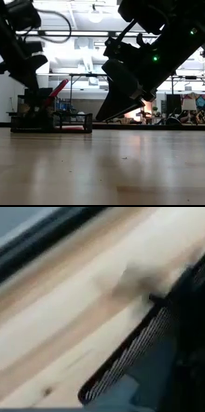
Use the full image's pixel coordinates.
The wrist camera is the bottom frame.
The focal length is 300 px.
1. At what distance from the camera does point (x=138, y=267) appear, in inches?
Close to 10.7 in.
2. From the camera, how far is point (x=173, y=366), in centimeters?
The depth is 7.8 cm.
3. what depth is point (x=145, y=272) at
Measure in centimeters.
26.7 cm from the camera.
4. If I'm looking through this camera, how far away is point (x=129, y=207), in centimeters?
Estimated at 30.1 cm.
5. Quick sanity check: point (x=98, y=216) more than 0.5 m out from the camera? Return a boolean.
False
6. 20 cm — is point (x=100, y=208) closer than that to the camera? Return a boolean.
False
